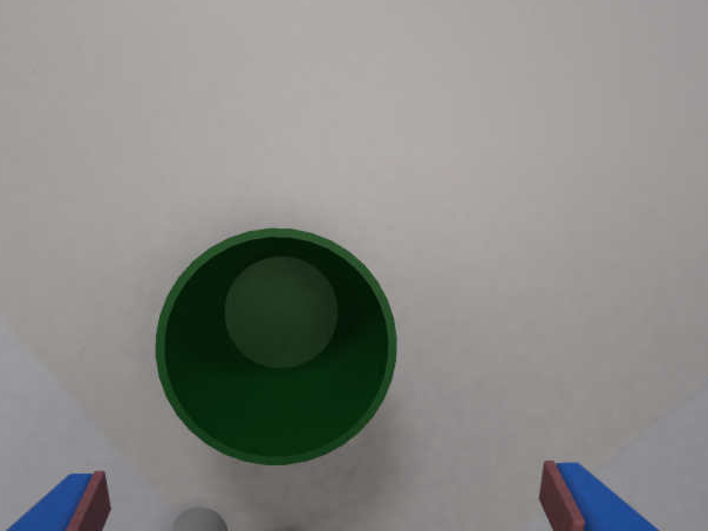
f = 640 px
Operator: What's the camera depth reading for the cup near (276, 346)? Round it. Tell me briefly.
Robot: About 29 cm from the camera.
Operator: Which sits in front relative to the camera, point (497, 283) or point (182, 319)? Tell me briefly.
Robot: Point (182, 319).
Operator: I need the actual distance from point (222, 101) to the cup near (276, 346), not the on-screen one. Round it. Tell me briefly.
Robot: 11 cm or so.
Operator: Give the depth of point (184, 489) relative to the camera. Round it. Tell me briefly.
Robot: Roughly 30 cm.
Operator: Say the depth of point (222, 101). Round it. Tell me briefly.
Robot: 29 cm.
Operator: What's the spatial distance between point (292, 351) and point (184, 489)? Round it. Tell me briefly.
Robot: roughly 8 cm
